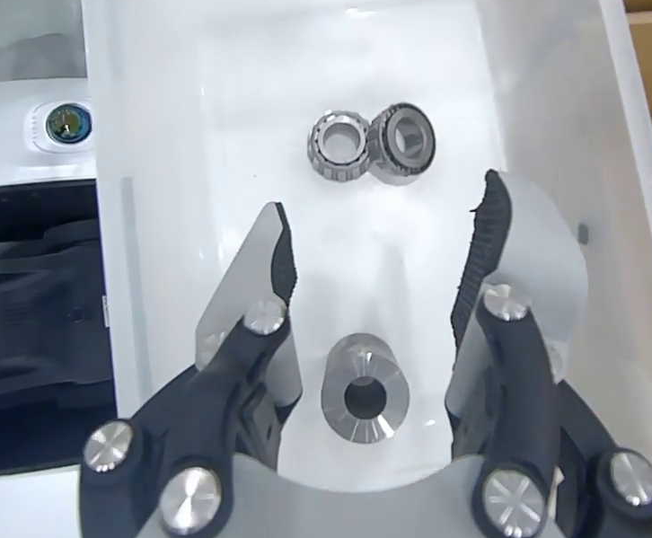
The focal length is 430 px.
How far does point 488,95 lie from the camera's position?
22.8cm

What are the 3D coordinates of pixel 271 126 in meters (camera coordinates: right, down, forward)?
(-0.032, -0.081, 0.238)

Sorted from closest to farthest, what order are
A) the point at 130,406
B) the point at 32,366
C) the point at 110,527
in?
the point at 110,527
the point at 130,406
the point at 32,366

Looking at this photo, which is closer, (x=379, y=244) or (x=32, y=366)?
(x=379, y=244)

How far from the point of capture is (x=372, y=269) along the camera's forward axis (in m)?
0.24

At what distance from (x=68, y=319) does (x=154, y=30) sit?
44.8cm

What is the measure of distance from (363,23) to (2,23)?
45.7 centimetres

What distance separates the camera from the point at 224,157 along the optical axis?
0.24 m

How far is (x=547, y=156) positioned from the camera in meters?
0.20

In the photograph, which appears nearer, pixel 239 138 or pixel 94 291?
pixel 239 138

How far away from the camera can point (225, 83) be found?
239 mm

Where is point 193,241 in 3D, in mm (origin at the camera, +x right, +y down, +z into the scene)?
(-72, -16, 242)

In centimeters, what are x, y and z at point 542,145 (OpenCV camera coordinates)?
(10.8, -6.2, 19.8)

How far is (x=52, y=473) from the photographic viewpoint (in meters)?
0.49

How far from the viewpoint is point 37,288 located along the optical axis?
22.52 inches

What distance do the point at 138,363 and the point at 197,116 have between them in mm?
149

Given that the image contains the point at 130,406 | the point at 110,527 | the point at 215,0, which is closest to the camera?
the point at 110,527

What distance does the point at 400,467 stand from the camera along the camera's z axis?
0.787 ft

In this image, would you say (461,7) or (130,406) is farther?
(461,7)

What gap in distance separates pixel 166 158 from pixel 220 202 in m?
0.04

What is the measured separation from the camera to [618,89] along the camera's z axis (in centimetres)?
13.4

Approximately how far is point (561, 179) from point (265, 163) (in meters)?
0.15

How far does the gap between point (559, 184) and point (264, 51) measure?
17.7cm
